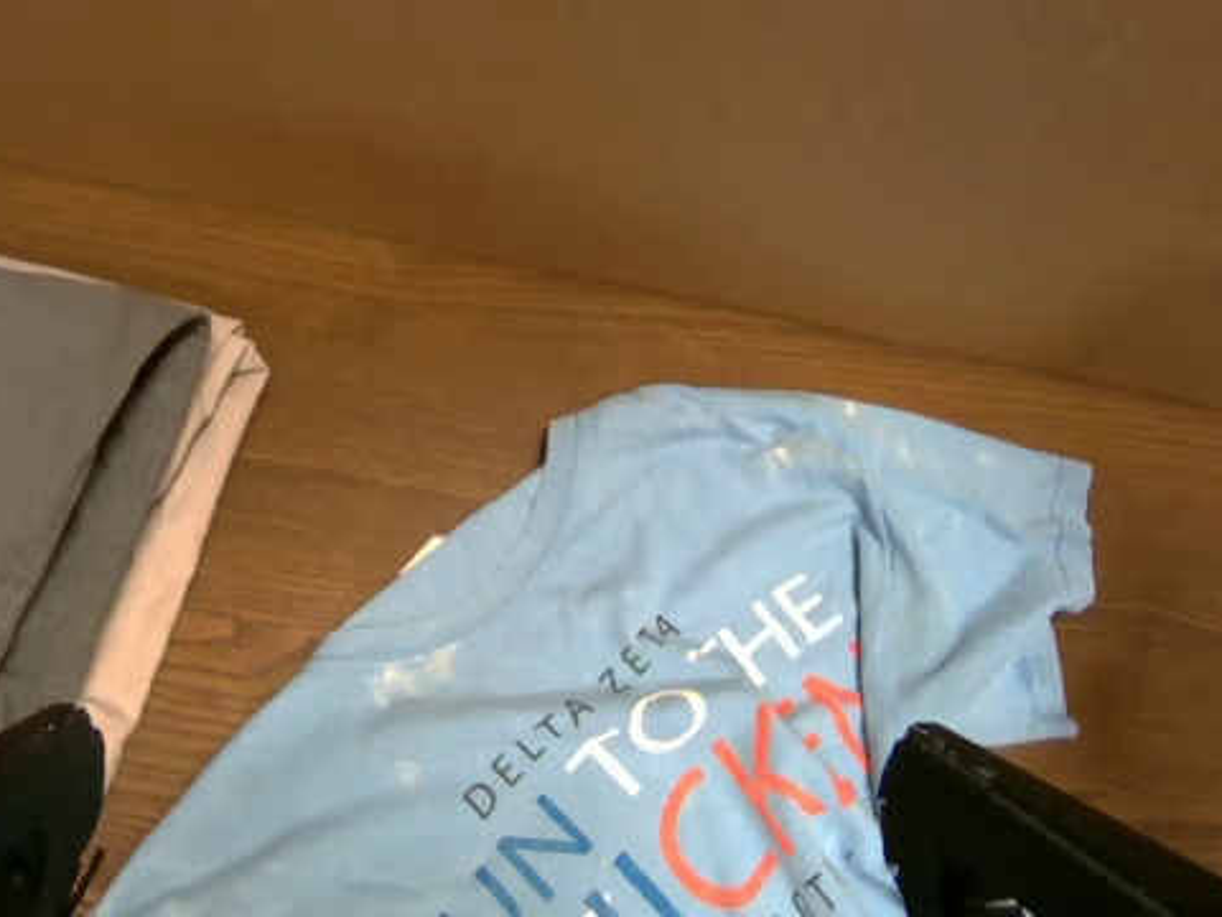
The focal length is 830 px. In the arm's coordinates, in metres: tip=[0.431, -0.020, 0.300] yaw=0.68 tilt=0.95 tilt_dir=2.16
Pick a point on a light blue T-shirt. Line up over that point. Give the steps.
Light blue T-shirt: at (584, 734)
Going straight down, the gripper lands at: (407, 860)
Offset right in the picture ≈ 0.081 m
Offset up in the picture ≈ 0.055 m
Picture right, in the arm's axes = (cos(yaw), sin(yaw)) = (cos(0.68), sin(0.68)) = (0.778, 0.629)
Picture up, in the arm's axes = (-sin(yaw), cos(yaw)) = (-0.629, 0.778)
Move = offset right × picture right + offset up × picture up = 0.081 × (0.778, 0.629) + 0.055 × (-0.629, 0.778) = (0.028, 0.094) m
New position = tip + move = (0.431, -0.020) + (0.028, 0.094) = (0.459, 0.074) m
Length of the move = √(0.028² + 0.094²) = 0.098 m
Lined up before moving (within 0.02 m)? 0.098 ≥ 0.02, so no
